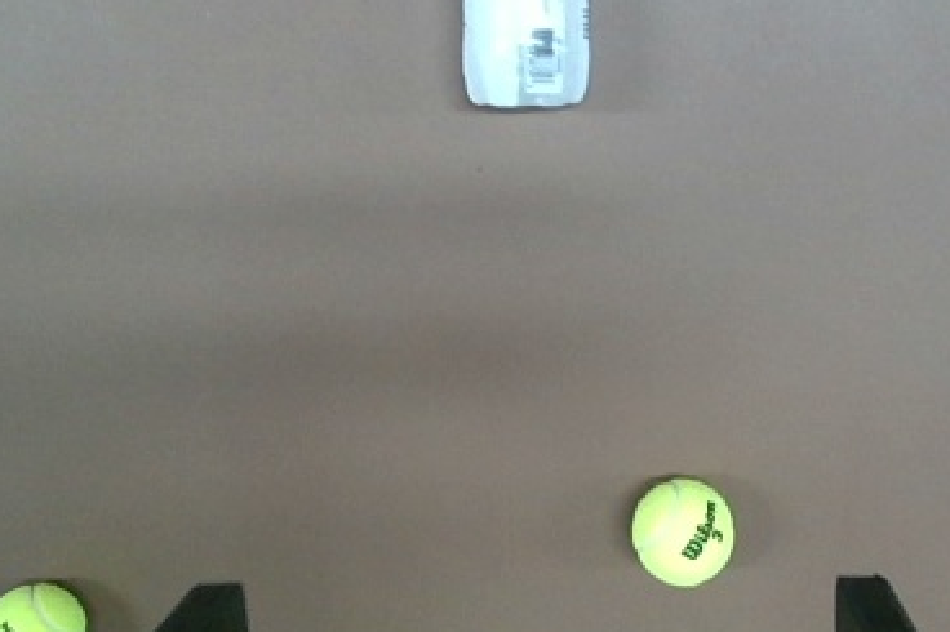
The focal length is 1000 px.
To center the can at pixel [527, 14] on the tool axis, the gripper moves 1.2 inches left and 5.3 inches up.
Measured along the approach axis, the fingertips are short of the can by 16.4 inches.
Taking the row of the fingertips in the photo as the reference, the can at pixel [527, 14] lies above it.
